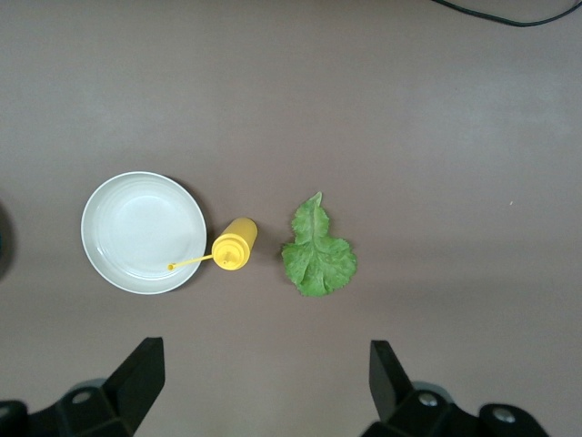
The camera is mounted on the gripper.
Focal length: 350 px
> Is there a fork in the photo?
No, there is no fork in view.
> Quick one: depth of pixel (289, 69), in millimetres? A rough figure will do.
around 544 millimeters
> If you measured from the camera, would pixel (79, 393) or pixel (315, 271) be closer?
pixel (79, 393)
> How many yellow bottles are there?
There is one yellow bottle.
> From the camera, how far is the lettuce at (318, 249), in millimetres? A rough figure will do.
around 567 millimeters
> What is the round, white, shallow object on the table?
A plate
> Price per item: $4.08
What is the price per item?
$4.08
